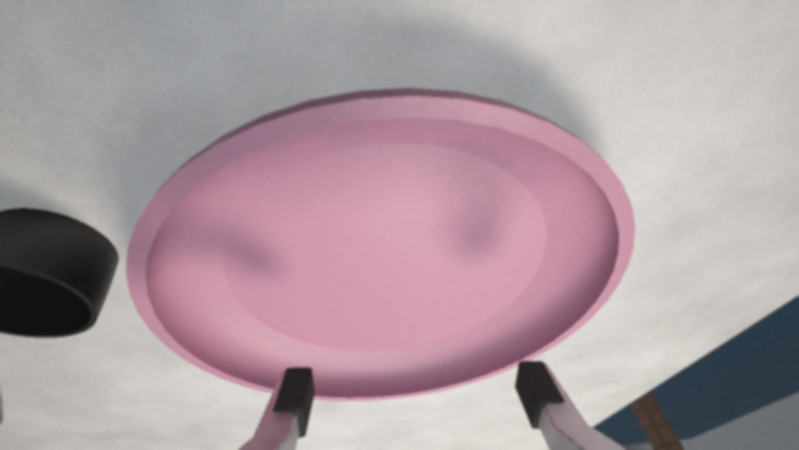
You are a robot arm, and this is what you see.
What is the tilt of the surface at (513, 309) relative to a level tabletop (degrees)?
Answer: Around 21 degrees
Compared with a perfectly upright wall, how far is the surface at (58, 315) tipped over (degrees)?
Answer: Around 5 degrees
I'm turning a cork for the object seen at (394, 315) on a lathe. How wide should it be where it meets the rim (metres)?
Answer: Around 0.16 metres
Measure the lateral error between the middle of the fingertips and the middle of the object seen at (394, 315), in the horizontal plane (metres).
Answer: Around 0.01 metres
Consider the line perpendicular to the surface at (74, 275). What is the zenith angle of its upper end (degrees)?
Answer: Around 86 degrees
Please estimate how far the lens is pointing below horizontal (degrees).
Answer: Around 44 degrees
